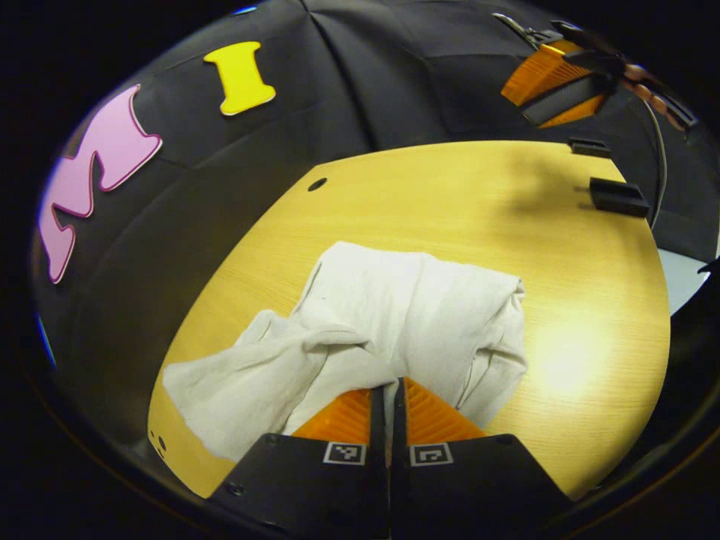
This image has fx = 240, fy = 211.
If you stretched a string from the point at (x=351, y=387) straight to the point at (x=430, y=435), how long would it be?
It's about 5.4 cm.
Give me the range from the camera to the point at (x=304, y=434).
It's about 6.7 cm away.
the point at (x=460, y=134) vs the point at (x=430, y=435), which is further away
Probably the point at (x=460, y=134).
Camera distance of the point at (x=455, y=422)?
That's 7.3 cm.
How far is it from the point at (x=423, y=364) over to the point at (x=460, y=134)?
Looks like 74.7 cm.
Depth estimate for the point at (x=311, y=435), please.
It's 6.7 cm away.
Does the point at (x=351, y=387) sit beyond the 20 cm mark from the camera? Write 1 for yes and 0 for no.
0
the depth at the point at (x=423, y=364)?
Approximately 13.1 cm.
